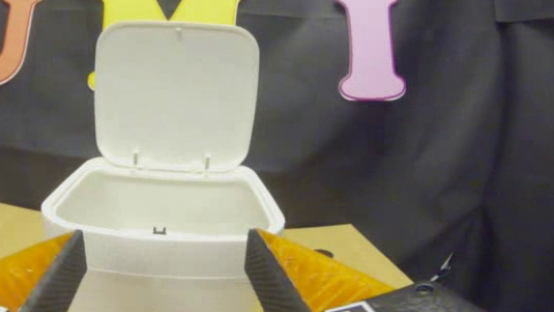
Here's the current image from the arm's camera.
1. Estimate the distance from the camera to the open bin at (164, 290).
24.8 cm.
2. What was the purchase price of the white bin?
The photo cannot show its price.
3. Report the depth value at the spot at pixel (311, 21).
69.5 cm.
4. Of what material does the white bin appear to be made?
It appears to be plastic.
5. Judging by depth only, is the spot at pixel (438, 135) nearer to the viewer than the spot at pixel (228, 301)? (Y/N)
N.
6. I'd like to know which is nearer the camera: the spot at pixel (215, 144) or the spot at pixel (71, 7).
The spot at pixel (215, 144).
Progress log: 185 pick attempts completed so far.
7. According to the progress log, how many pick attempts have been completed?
The log states that 185 pick attempts have been completed.
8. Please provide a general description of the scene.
A white bin with its hinged lid raised stands on a tan surface, in front of a dark fabric backdrop. Colourful letter-like shapes in orange, yellow and pinkish purple are visible along the top. The gripper's two orange and black fingers extend into view from the bottom edge.
